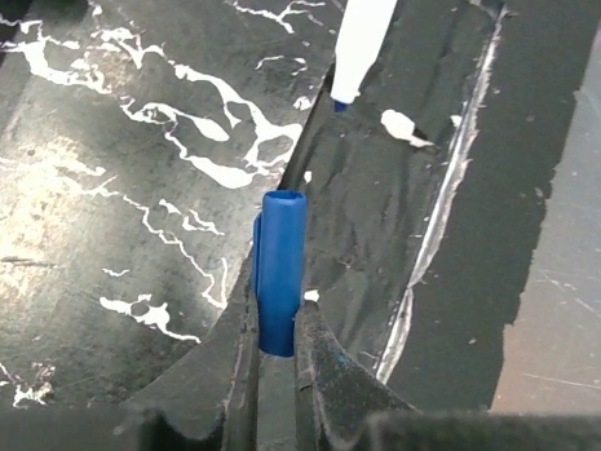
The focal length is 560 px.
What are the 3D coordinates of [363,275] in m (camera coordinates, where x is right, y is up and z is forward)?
(0.027, -0.022, 0.244)

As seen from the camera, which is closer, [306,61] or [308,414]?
[308,414]

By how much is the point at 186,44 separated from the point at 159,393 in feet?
0.602

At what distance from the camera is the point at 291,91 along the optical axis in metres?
0.245

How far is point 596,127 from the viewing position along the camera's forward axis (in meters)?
0.294

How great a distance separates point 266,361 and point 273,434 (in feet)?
0.095

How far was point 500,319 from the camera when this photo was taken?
25.7cm

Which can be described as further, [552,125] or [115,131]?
[552,125]

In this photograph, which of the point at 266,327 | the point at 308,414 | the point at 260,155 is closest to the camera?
the point at 308,414

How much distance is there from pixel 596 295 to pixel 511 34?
13.7cm

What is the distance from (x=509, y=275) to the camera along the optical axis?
0.863ft

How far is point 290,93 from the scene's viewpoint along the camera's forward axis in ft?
0.805

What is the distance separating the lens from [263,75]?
243 mm

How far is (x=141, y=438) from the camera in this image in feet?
0.109

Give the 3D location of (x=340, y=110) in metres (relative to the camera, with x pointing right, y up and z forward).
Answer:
(0.018, 0.051, 0.253)

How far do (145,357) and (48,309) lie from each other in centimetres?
4.0

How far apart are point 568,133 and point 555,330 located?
0.100m

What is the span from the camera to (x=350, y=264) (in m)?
0.243

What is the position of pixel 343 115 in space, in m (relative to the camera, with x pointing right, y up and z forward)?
(0.019, 0.049, 0.255)

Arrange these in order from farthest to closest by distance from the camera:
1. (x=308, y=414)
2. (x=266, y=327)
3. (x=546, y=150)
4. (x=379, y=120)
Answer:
(x=546, y=150), (x=379, y=120), (x=266, y=327), (x=308, y=414)

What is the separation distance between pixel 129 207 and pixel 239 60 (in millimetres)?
79

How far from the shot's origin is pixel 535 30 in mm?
292
